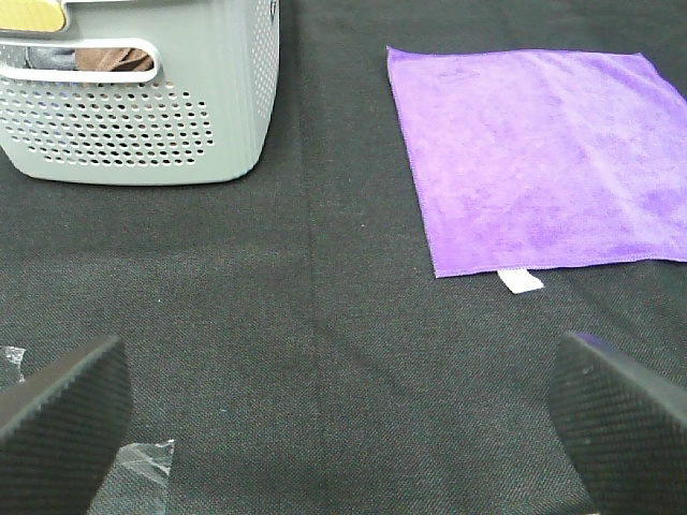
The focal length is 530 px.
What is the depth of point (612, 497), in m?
0.099
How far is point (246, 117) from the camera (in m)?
0.450
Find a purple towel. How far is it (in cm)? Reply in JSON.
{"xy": [547, 155], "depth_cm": 52.7}
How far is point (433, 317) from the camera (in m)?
0.406
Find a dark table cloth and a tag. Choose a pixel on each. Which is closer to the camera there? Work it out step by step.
Dark table cloth: pixel (323, 378), depth ≈ 37.2 cm
Tag: pixel (521, 281), depth ≈ 43.1 cm
Comparison: 37.2 < 43.1
Closer: dark table cloth
